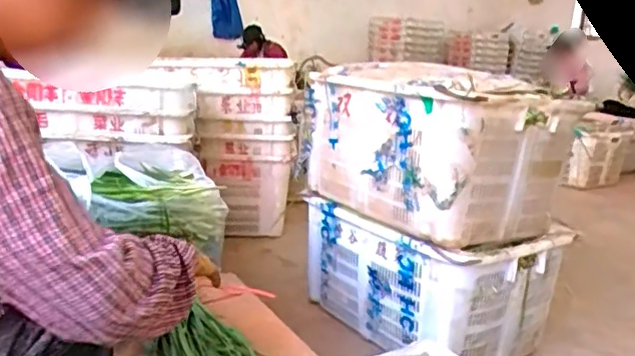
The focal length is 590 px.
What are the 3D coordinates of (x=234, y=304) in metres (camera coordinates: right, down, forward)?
(-0.172, 0.264, 1.218)

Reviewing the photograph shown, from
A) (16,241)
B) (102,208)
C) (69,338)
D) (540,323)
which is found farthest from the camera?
(540,323)

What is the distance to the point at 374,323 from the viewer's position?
157.1cm

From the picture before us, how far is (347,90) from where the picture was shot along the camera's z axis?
150.0 centimetres

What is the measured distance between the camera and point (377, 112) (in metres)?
1.43

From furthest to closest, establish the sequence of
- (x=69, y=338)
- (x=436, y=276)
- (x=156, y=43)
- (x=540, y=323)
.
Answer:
(x=540, y=323), (x=436, y=276), (x=156, y=43), (x=69, y=338)

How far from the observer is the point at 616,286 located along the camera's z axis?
2.10 m

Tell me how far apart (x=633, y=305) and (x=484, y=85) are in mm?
1093

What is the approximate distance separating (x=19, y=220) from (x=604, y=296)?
1.94 meters

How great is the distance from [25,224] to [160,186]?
2.131ft

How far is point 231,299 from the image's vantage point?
1237 millimetres

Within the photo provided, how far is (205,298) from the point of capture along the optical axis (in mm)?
1216

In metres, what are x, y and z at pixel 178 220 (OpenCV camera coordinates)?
(-0.300, 0.092, 1.266)

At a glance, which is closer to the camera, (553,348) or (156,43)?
(156,43)

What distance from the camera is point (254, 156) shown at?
6.990 feet

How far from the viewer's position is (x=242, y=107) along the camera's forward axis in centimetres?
206.4

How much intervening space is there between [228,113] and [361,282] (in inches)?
32.25

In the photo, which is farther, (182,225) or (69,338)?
(182,225)

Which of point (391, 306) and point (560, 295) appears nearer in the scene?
point (391, 306)

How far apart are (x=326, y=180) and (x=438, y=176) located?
0.40 meters

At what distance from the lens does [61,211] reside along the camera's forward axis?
25.71 inches

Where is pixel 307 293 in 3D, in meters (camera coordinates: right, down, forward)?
(-0.030, 0.360, 1.820)

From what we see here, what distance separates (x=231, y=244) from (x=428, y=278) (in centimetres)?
110.0
